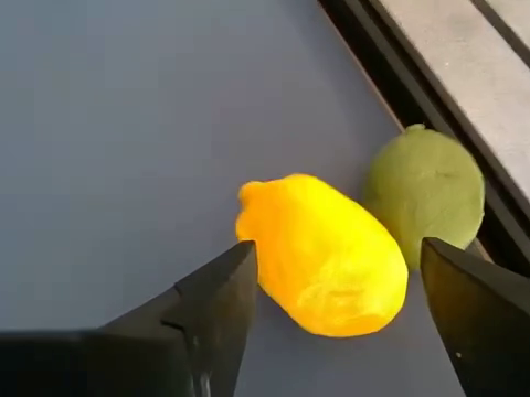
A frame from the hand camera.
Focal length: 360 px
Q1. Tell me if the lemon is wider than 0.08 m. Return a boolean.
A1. False

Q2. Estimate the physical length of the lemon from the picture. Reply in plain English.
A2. The real-world length of the lemon comes to approximately 0.072 m.

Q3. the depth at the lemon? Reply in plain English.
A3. As far as I can tell, the lemon is 0.115 m from the camera.

